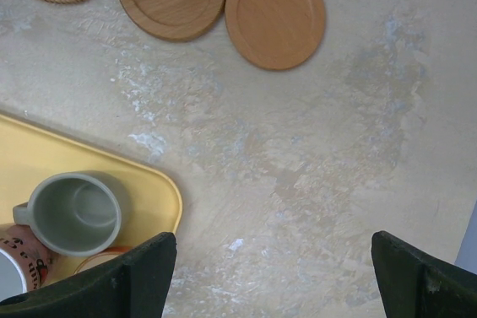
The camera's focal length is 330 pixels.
- what sideways direction should the grey cup move in to be centred in the image horizontally?
- Right.
- In which horizontal direction in the image should the gripper be moved to line up with the yellow tray seen at [35, 153]?
- Left.
- In this photo, would you say the grey cup is down or up from the yellow tray seen at [35, 153]?
- Down.
- i'm wondering: would 9 cm forward take the fingertips past the yellow tray seen at [35, 153]? Write 1 for yes and 0 for no.
- 0
